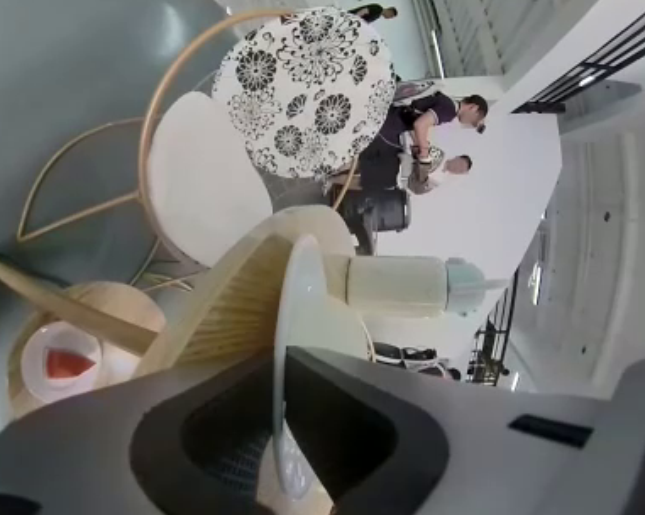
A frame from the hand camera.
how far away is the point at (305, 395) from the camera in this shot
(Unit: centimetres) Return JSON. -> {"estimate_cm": 9.8}
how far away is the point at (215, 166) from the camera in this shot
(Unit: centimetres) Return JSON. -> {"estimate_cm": 43.5}
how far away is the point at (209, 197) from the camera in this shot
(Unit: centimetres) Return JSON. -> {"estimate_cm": 42.9}
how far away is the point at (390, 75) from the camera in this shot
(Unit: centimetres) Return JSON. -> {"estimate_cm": 44.0}
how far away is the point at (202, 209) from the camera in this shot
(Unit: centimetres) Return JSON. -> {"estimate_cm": 41.5}
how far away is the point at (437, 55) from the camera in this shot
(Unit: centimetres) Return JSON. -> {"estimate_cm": 384.8}
